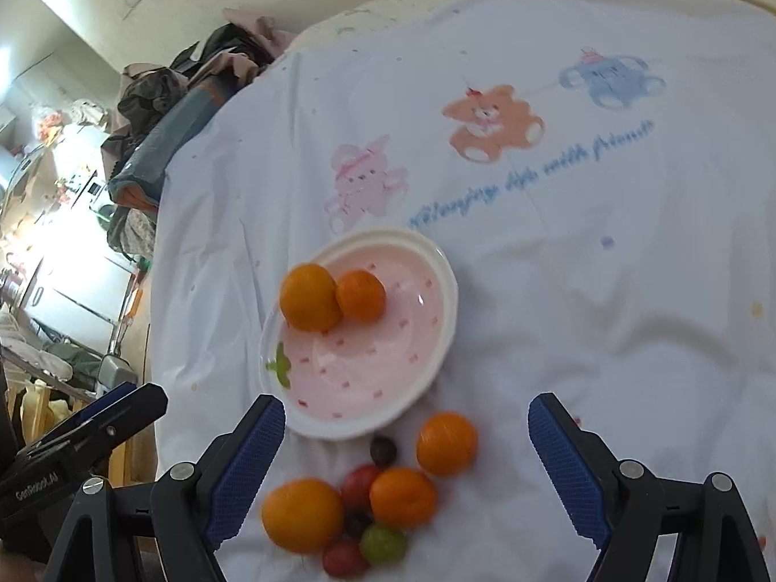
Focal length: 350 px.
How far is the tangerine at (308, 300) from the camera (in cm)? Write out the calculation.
Real size ≈ 6.1 cm
Edge pixels: (300, 265), (315, 331)
Apparent size = √((315 - 300)² + (331 - 265)²) = 68 px
Distance = focal length · real size / apparent size = 350 · 6.1 / 68 = 31.4 cm
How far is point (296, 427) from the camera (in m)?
0.257
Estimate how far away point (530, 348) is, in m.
0.229
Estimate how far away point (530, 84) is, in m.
0.344
